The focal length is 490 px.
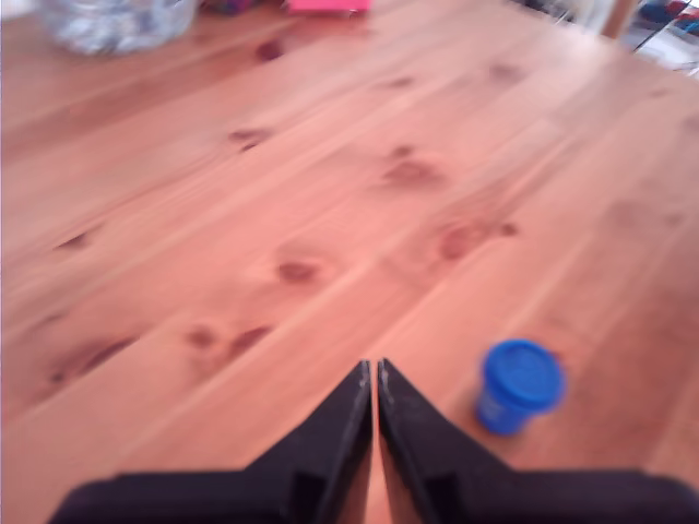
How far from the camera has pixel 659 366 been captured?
276 millimetres

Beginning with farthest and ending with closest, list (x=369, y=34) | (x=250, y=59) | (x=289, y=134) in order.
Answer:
1. (x=369, y=34)
2. (x=250, y=59)
3. (x=289, y=134)

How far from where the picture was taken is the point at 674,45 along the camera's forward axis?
4.538ft

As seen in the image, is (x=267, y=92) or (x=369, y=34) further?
(x=369, y=34)

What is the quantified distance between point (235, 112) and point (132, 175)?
10.7 cm

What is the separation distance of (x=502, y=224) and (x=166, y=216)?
229mm

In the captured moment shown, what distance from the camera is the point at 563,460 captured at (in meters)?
0.236

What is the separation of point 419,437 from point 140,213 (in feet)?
0.958

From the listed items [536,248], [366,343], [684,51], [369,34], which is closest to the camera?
[366,343]

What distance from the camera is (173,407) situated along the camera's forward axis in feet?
0.784

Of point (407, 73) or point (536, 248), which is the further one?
point (407, 73)

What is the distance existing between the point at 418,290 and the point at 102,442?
0.183m

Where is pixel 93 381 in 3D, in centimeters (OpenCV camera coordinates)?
(-12.8, 5.7, 24.5)

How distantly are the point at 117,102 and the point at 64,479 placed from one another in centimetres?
31.1

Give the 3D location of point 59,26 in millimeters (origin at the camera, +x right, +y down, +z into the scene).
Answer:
(-261, -214, 439)

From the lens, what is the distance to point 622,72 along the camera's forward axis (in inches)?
20.30

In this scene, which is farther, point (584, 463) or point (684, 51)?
point (684, 51)

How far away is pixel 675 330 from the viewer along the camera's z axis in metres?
0.294

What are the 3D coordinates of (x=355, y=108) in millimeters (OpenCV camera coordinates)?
(2, -138, 432)

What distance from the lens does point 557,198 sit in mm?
370

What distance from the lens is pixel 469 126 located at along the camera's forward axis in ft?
1.400

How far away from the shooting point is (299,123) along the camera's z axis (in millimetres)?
410

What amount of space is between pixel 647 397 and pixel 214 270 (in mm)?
251
